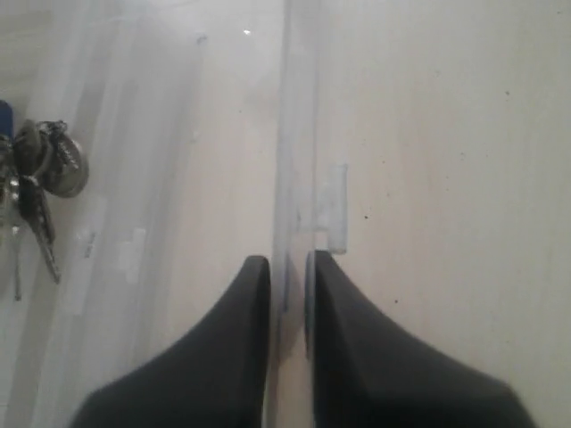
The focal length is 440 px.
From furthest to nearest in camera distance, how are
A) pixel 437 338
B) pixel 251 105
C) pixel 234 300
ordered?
1. pixel 251 105
2. pixel 437 338
3. pixel 234 300

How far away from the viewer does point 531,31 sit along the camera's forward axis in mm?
241

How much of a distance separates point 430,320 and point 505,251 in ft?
0.160

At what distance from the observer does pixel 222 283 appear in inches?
9.98

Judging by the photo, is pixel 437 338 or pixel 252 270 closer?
pixel 252 270

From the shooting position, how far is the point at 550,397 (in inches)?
7.38

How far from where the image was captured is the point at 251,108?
0.285 metres

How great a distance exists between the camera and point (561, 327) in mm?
195

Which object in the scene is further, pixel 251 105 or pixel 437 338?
pixel 251 105

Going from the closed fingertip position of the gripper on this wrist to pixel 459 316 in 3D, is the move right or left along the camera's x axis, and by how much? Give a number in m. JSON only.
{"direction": "right", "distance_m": 0.081}

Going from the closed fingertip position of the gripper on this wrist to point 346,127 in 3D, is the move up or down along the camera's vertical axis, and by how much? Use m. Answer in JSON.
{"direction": "up", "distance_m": 0.071}

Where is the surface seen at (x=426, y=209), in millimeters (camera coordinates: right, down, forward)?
(75, 8, 230)

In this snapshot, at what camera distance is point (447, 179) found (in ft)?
0.758

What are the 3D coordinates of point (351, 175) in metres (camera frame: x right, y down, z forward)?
(0.038, -0.011, 0.250)

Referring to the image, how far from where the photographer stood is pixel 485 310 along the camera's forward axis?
0.676 feet

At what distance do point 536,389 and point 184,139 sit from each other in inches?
9.32

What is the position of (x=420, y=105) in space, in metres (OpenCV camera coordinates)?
(0.077, -0.050, 0.249)

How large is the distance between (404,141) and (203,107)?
0.135m

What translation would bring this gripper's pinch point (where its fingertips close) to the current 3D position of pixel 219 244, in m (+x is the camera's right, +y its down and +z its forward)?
(-0.040, -0.002, 0.142)

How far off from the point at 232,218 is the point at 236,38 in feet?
0.425

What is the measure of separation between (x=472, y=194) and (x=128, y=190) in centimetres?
21.0

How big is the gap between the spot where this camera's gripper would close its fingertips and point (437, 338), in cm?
11.9

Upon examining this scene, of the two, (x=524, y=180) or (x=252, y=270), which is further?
(x=524, y=180)

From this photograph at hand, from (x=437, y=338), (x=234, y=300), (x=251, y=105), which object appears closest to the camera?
(x=234, y=300)

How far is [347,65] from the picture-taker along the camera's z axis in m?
0.273

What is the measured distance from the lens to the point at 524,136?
0.225 meters

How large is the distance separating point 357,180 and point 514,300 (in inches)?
3.78
